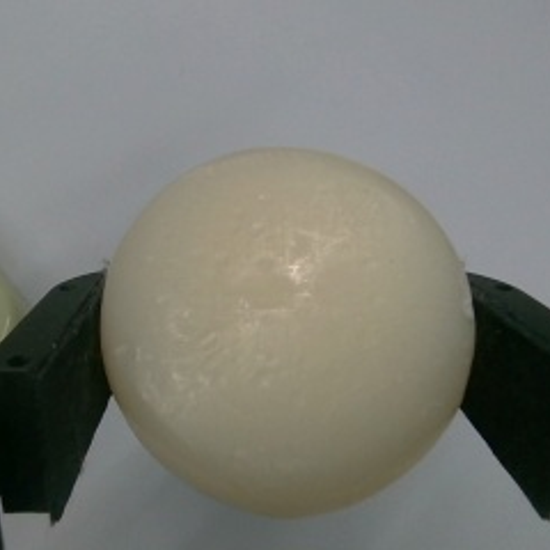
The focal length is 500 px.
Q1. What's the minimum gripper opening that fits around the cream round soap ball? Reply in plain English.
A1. I'd say 2.3 inches.

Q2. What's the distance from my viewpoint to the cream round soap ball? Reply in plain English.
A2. The cream round soap ball sits about 2.8 inches away.

